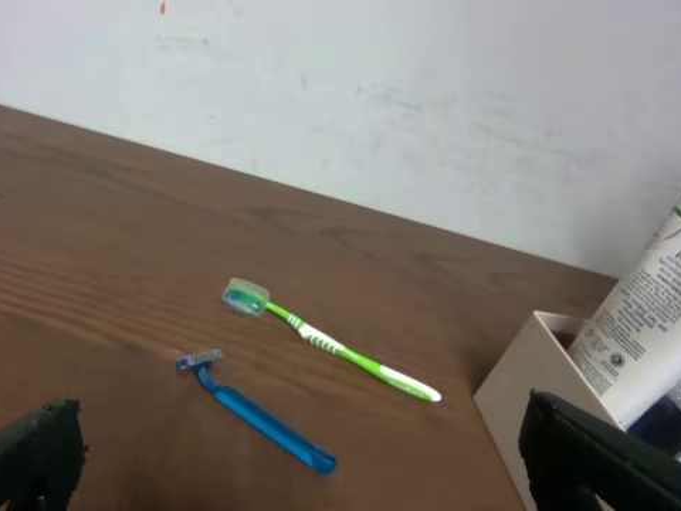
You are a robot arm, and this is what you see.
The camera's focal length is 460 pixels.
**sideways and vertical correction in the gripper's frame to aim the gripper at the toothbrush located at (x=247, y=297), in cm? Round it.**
Move the gripper 4 cm to the left and 12 cm down.

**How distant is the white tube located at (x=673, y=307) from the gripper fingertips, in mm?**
Around 243 mm, I'd say.

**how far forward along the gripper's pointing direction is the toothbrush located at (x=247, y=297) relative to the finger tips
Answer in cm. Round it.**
25 cm or so.

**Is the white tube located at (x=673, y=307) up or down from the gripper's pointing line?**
In gripper coordinates, pointing straight at the white tube located at (x=673, y=307) requires the gripper to move down.

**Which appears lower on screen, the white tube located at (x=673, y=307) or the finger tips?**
In the photo, the finger tips appear lower than the white tube located at (x=673, y=307).

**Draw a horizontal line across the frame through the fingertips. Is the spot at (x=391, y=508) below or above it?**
In the frame, the spot at (x=391, y=508) is below the fingertips.

